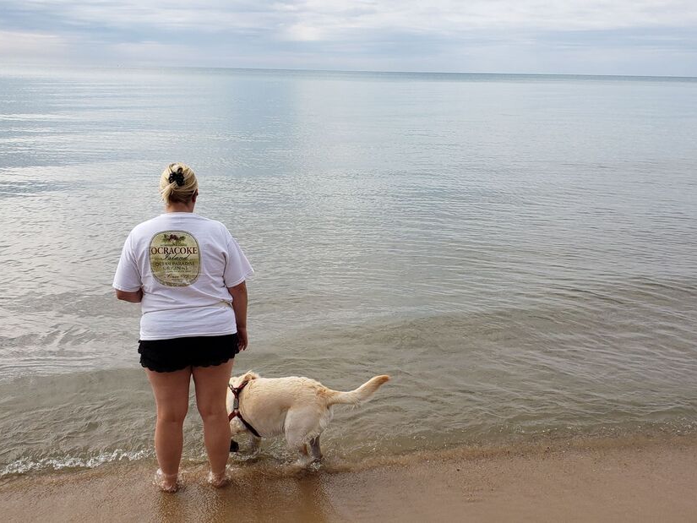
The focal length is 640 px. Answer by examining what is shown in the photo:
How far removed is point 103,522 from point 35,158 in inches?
795

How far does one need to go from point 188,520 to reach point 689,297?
6.91 meters

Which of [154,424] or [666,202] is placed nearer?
[154,424]

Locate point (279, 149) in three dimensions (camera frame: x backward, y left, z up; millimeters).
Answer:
(-24281, 2605, 4249)

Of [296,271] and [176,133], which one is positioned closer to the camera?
[296,271]

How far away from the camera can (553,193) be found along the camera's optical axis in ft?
51.9

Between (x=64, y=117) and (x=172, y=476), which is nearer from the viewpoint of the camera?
(x=172, y=476)

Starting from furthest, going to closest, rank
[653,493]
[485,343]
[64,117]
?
[64,117] > [485,343] > [653,493]

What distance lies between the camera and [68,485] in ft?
14.5

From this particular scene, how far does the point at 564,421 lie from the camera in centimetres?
514

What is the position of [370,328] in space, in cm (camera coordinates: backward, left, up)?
(-731, -26, -77)

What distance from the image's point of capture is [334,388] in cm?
597

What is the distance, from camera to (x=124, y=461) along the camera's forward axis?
473cm

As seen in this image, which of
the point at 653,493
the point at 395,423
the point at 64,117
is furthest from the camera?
the point at 64,117

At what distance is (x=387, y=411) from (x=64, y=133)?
28857 mm

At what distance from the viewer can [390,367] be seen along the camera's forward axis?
20.8ft

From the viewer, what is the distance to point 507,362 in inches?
251

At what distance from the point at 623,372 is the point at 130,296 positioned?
15.2 ft

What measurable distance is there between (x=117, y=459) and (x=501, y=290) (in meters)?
5.44

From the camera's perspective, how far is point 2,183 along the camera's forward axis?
16.7 metres

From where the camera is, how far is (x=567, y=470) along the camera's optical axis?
4403 millimetres

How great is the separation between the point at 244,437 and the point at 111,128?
31052 millimetres

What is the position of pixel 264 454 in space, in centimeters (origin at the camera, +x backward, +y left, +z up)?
(-477, 62, -143)
